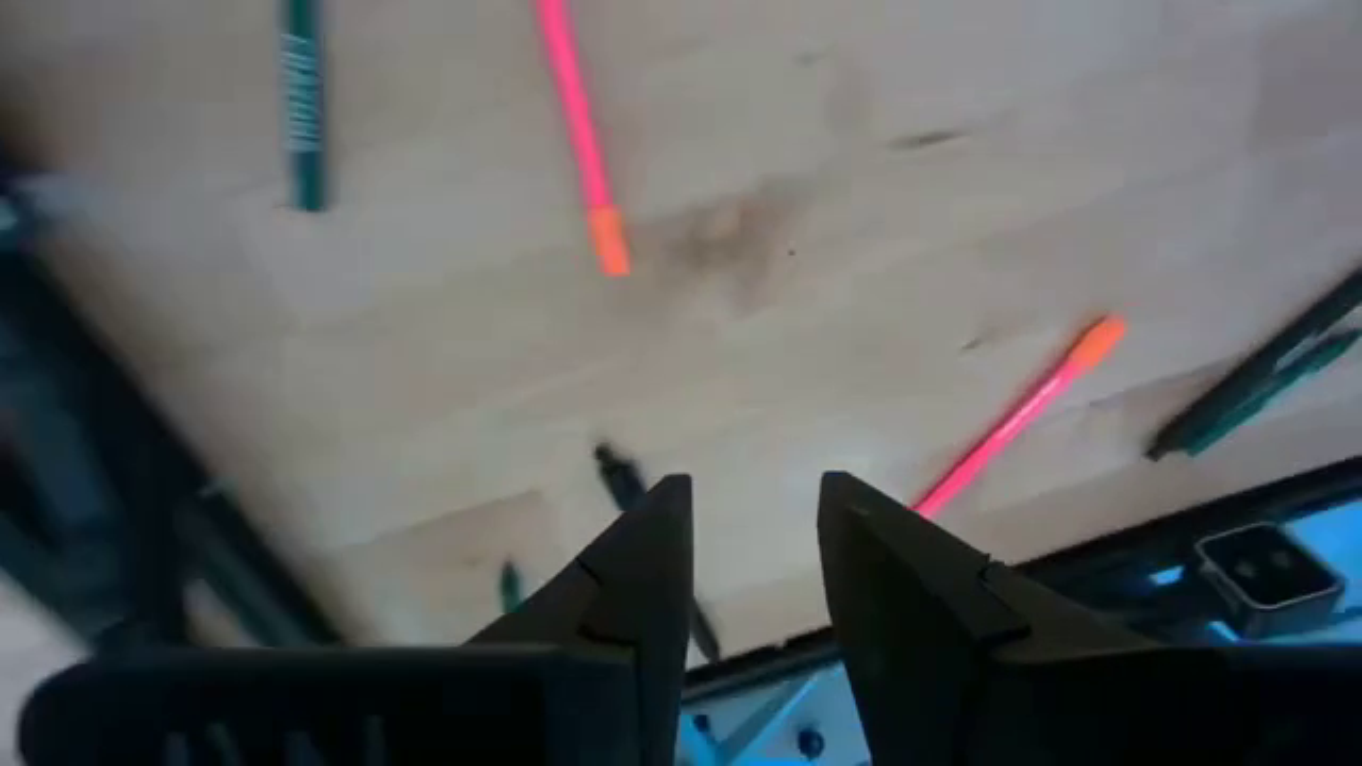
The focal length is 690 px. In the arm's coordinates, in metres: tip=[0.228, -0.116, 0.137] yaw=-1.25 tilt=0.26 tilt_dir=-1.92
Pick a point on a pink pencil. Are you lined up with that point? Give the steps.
Pink pencil: at (599, 203)
Going straight down, the gripper lands at: (628, 235)
Offset right in the image ≈ -0.010 m
Offset up in the image ≈ 0.012 m
Image right, in the arm's axes = (cos(yaw), sin(yaw)) = (cos(-1.25), sin(-1.25)) = (0.315, -0.949)
Image up, in the arm's axes = (-sin(yaw), cos(yaw)) = (0.949, 0.315)
Move = offset right × image right + offset up × image up = -0.010 × (0.315, -0.949) + 0.012 × (0.949, 0.315) = (0.008, 0.013) m
Target = tip + move = (0.228, -0.116) + (0.008, 0.013) = (0.236, -0.103) m
Distance to move = √(0.008² + 0.013²) = 0.015 m
Lined up (within 0.02 m)? 0.015 < 0.02, so yes
